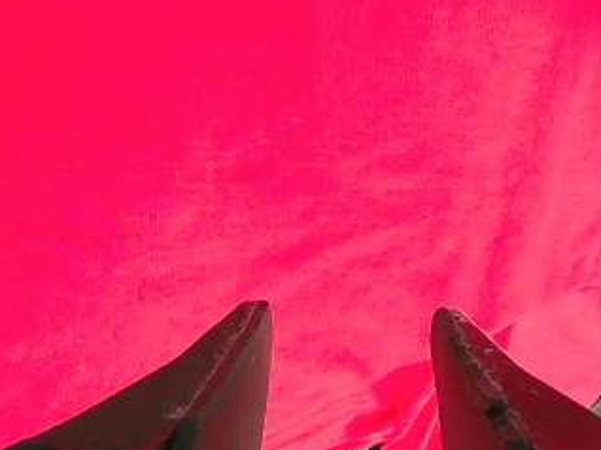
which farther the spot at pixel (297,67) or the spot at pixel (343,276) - The spot at pixel (343,276)
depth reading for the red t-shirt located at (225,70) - 0.21 m
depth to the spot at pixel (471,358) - 0.11 m
